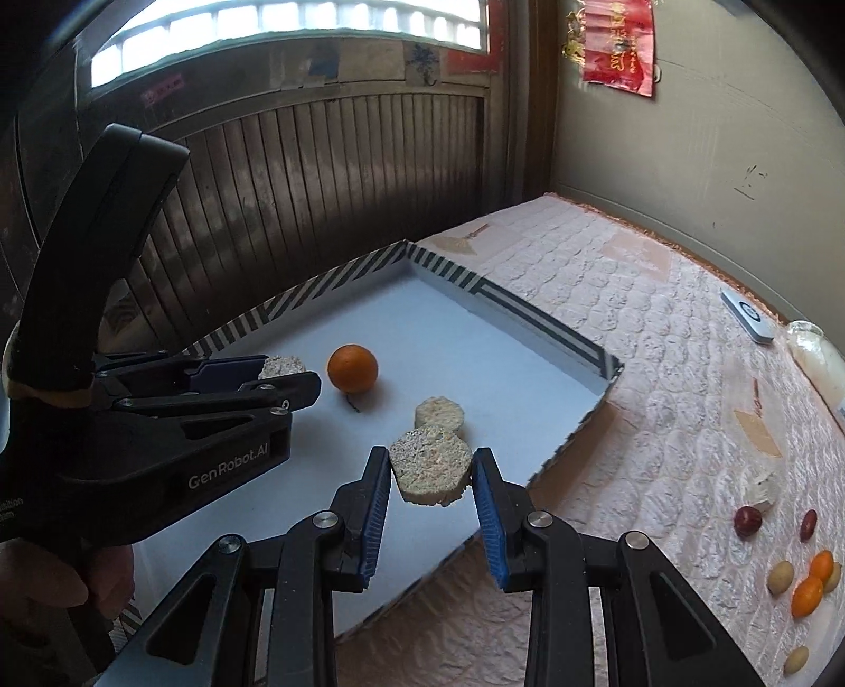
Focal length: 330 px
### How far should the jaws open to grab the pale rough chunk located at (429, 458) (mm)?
28 mm, roughly.

